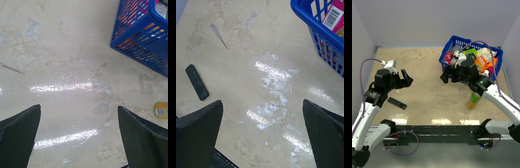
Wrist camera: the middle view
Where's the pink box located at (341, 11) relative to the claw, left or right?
Right.
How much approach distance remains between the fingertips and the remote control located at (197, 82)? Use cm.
Around 24.5 centimeters.
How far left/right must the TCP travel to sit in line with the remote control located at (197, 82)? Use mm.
Left 238 millimeters.
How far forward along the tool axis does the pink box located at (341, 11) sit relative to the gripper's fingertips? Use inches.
Around 6.7 inches.
